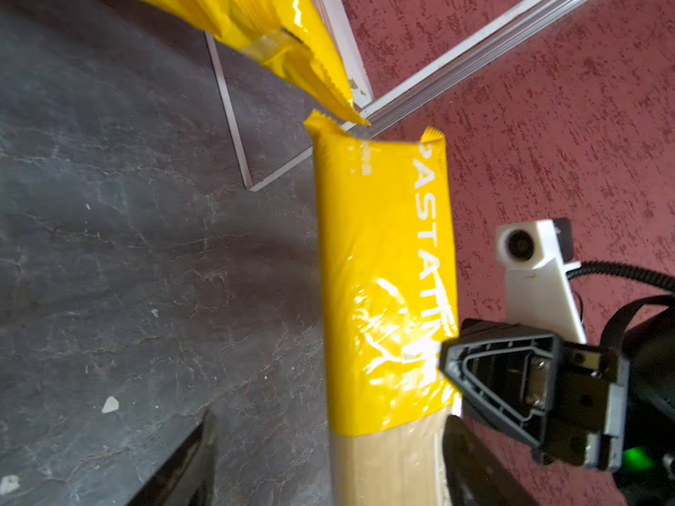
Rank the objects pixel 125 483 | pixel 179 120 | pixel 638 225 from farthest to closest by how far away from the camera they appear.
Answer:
pixel 638 225 → pixel 179 120 → pixel 125 483

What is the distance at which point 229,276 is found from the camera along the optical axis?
0.951 feet

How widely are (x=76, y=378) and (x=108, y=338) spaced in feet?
0.086

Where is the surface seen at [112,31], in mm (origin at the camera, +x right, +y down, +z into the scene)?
(-196, -181, 270)

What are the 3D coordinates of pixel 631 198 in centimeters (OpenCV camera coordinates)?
(52.1, -9.1, 57.2)

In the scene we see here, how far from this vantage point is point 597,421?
179 mm

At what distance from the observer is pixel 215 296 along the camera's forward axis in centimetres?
27.0

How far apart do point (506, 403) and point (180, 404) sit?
0.217 meters

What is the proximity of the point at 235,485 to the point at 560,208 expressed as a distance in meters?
0.689

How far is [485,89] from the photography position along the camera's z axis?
0.721 metres

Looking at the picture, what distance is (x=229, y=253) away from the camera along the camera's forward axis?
29.8 centimetres

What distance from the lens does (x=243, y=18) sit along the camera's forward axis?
0.122 meters

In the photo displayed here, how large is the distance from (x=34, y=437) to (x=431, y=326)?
0.210m

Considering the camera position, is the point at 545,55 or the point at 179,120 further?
the point at 545,55

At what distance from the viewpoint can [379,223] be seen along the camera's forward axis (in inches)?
6.33

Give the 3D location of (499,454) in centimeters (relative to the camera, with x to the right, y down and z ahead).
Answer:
(32.7, 38.3, 64.4)

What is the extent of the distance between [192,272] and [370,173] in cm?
17.7

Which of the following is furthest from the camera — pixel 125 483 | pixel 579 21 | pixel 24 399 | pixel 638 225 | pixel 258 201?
pixel 579 21

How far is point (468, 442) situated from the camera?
3.21 inches

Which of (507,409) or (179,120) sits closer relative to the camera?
(507,409)

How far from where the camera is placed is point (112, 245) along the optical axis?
214 mm

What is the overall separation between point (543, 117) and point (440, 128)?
0.207 m

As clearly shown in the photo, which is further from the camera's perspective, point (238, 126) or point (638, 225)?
point (638, 225)
